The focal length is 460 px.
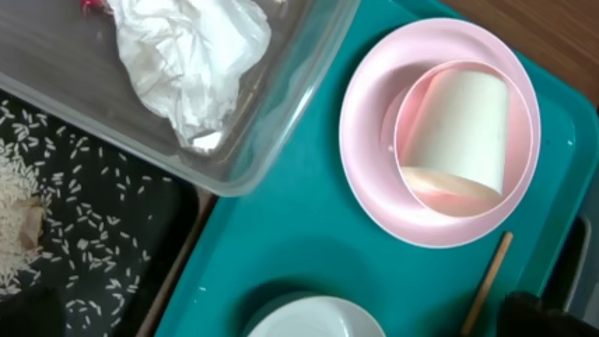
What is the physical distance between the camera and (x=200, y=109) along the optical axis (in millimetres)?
303

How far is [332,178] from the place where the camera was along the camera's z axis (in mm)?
370

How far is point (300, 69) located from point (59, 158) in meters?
0.179

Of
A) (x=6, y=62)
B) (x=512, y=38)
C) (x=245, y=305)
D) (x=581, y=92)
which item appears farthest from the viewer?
(x=581, y=92)

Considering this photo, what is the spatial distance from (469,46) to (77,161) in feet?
1.059

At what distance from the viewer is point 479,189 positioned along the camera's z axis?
328 millimetres

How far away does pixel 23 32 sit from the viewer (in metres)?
0.296

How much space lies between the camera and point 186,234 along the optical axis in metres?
0.336

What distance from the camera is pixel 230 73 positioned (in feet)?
1.025

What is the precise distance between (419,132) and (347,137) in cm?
5.4

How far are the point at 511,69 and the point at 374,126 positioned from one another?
134 millimetres

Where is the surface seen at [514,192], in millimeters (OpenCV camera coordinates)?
(184, 20, 396)

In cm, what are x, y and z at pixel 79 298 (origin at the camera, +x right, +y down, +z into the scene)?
(-15.6, 9.2, 31.8)

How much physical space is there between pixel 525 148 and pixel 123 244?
330 millimetres

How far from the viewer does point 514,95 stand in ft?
1.257

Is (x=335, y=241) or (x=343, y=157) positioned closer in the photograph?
(x=343, y=157)

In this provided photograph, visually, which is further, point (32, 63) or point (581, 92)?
point (581, 92)

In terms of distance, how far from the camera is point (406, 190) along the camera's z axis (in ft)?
1.123

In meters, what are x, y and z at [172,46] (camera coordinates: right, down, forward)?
(-0.081, -0.078, 0.285)

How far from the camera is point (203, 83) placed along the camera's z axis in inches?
11.79

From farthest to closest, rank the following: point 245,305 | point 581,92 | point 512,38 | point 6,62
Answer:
point 581,92 > point 512,38 > point 245,305 > point 6,62

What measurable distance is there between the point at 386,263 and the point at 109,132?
0.827 ft
